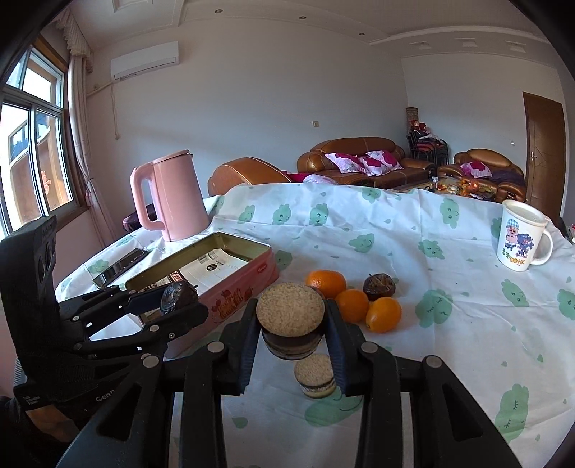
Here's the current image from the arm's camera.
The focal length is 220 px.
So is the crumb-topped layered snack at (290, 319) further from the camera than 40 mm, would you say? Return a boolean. True
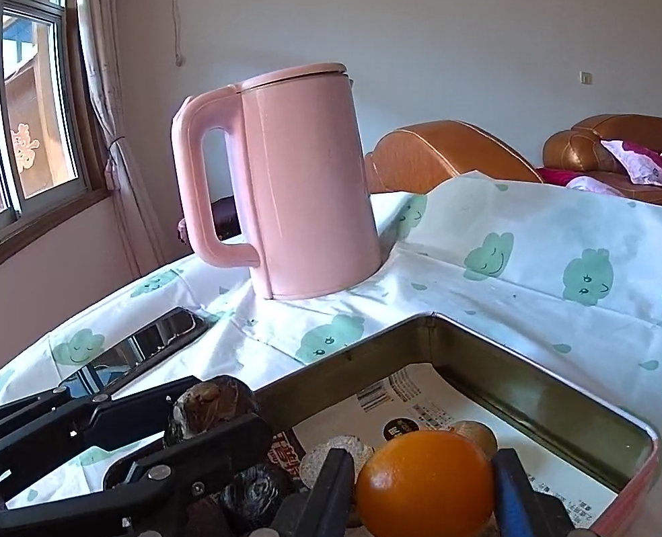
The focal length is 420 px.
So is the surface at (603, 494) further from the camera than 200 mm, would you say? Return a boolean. False
